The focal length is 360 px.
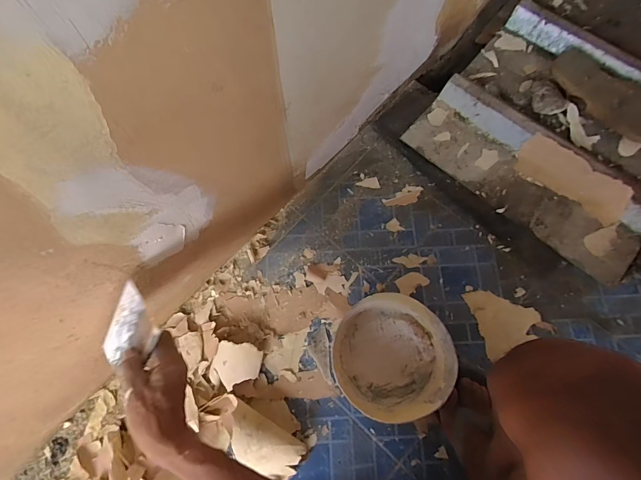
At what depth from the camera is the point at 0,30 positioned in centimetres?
19.4

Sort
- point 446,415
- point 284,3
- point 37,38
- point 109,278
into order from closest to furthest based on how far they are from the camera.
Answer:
point 37,38 → point 284,3 → point 109,278 → point 446,415

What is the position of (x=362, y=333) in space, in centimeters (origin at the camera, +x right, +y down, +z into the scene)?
(7.3, 16.2, 61.8)

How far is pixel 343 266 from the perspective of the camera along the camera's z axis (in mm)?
659

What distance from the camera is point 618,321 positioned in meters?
0.647

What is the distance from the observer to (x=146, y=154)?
33.4cm

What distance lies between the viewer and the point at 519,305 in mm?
644

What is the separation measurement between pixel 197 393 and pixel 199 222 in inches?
11.68

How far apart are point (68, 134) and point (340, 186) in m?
0.499

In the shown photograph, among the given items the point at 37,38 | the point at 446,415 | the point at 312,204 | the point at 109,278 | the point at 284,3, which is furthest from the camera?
the point at 312,204

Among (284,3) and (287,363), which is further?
(287,363)

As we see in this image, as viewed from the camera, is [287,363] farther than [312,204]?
No

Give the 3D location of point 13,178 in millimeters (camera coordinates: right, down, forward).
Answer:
(-218, -43, 253)

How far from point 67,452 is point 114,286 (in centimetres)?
35.7

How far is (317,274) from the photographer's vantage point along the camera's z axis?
0.654 m

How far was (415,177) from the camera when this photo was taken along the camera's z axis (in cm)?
71.5

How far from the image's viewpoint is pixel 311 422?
23.07 inches

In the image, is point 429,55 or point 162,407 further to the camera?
point 429,55

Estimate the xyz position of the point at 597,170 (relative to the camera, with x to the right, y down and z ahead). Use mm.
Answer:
(525, -131, 675)

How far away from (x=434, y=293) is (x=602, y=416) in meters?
0.453

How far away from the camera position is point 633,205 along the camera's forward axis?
2.211ft

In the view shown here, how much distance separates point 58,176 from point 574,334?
2.548ft

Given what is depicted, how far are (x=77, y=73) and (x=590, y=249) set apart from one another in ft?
2.630
